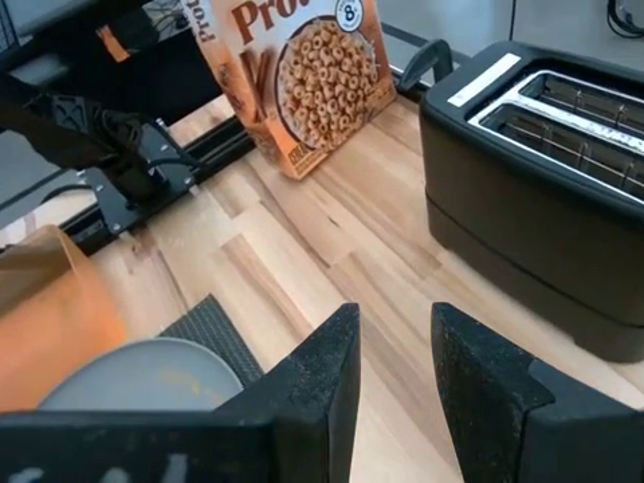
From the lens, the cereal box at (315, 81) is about 20.5in away.
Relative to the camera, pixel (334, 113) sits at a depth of 21.7in.
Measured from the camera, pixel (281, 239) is 20.1in away.
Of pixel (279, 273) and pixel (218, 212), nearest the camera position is pixel (279, 273).
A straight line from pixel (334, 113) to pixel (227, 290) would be 10.0in long.
